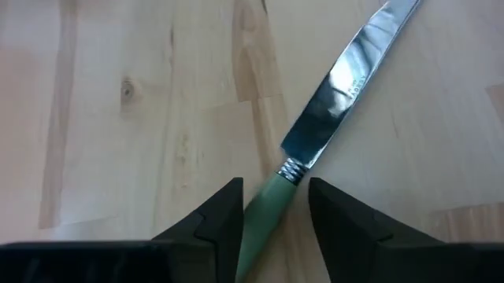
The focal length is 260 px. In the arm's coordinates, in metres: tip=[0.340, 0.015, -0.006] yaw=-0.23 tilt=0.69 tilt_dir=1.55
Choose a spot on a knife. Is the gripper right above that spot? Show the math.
Knife: pixel (316, 157)
Where the gripper would land: (277, 188)
Error right in the picture ≈ 0.017 m
Error up in the picture ≈ 0.013 m
Picture right, in the arm's axes = (cos(yaw), sin(yaw)) = (cos(-0.23), sin(-0.23)) = (0.974, -0.228)
Picture up, in the arm's axes = (-sin(yaw), cos(yaw)) = (0.228, 0.974)
Move = error right × picture right + error up × picture up = 0.017 × (0.974, -0.228) + 0.013 × (0.228, 0.974) = (0.020, 0.009) m
Goal = tip + move = (0.340, 0.015) + (0.020, 0.009) = (0.360, 0.024) m
Distance to move = √(0.020² + 0.009²) = 0.022 m
Lined up (within 0.02 m)? 0.022 ≥ 0.02, so no
